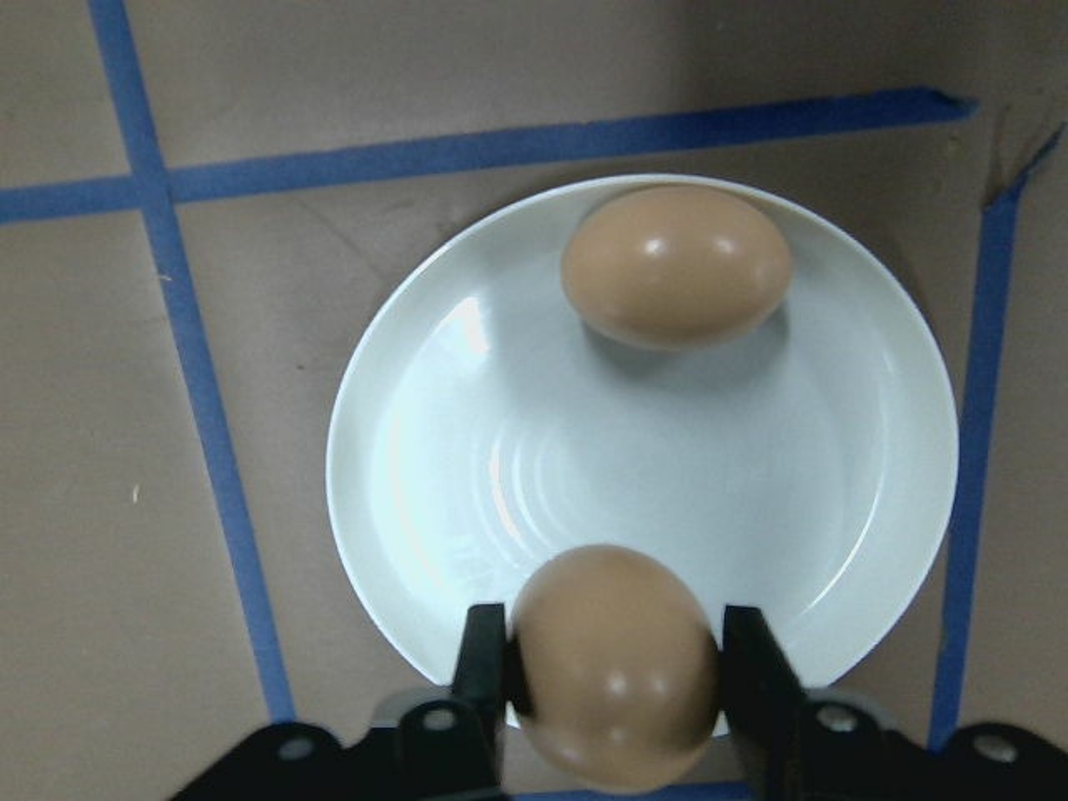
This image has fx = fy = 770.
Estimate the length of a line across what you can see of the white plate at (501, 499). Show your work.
True size ≈ 17.9 cm
Edges: (329, 426), (958, 432)
Apparent size = √((958 − 329)² + (432 − 426)²) = 629 px
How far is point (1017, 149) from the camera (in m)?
0.210
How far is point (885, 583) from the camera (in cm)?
24.3
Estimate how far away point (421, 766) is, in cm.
10.0
